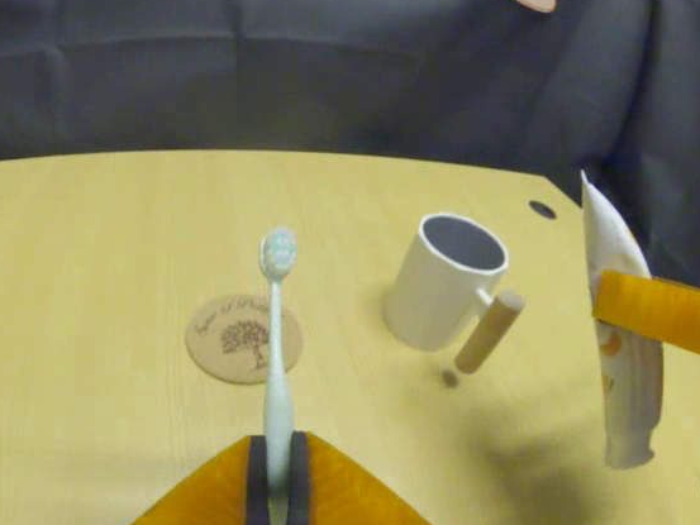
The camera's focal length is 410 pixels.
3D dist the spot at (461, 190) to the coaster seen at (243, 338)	48 centimetres
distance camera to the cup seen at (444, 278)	31 centimetres
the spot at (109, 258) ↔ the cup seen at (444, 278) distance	32 centimetres
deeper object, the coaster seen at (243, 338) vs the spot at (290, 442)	the coaster seen at (243, 338)
